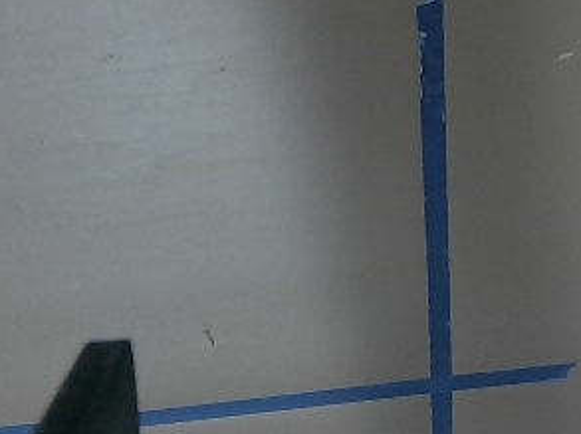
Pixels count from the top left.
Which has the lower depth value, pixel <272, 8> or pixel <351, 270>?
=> pixel <272, 8>
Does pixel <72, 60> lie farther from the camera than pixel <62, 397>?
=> yes
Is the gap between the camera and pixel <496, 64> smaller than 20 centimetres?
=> no
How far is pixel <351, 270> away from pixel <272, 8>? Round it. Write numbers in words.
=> twelve centimetres
